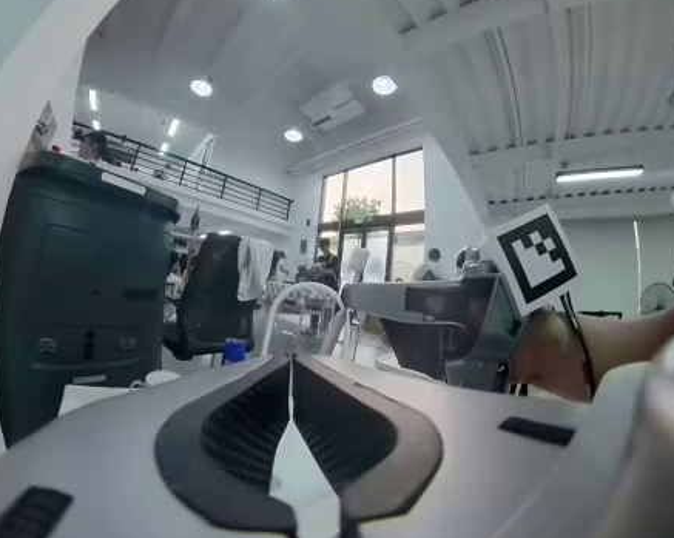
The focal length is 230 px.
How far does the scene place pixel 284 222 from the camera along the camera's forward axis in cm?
696.5

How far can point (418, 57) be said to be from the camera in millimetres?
1262

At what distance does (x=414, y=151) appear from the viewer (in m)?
5.149

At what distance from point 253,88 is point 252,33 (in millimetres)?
1523

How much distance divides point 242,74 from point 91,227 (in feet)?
18.340

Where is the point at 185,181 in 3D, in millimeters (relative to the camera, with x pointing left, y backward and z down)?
(3879, -4926, -2246)

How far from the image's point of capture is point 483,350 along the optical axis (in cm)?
16.3

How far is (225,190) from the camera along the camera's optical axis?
5.623 metres

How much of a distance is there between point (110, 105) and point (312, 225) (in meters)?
6.395

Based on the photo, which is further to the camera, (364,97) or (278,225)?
(278,225)

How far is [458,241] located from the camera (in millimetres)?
4309

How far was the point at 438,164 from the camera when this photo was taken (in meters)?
4.570

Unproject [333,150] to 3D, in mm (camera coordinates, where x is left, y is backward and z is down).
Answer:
(-3, -5793, -3176)

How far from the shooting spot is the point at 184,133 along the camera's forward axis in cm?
469.9

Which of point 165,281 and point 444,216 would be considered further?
point 444,216

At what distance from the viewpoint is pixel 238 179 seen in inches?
224.84

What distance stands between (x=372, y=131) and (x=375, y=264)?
3.224m

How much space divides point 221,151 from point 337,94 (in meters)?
3.464

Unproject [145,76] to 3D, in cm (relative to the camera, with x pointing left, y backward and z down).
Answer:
(417.4, -303.8, -435.0)

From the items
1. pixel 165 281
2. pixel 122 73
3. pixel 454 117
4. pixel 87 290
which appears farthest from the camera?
pixel 122 73

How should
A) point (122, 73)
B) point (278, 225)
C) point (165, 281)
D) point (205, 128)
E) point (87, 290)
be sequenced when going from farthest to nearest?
point (278, 225)
point (205, 128)
point (122, 73)
point (165, 281)
point (87, 290)

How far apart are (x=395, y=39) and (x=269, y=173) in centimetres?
605.5
